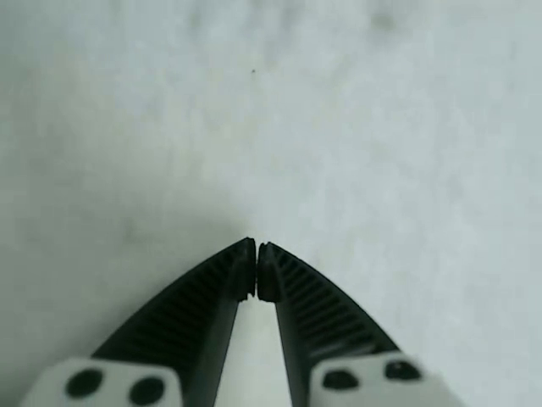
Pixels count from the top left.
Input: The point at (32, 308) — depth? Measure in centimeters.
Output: About 13.3 cm
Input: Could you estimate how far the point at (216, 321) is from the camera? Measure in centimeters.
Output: About 9.6 cm
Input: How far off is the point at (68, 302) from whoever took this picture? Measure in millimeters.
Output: About 135 mm
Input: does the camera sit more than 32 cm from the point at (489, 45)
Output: No
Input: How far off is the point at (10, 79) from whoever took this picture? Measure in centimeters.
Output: About 13.2 cm
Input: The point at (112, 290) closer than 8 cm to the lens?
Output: No
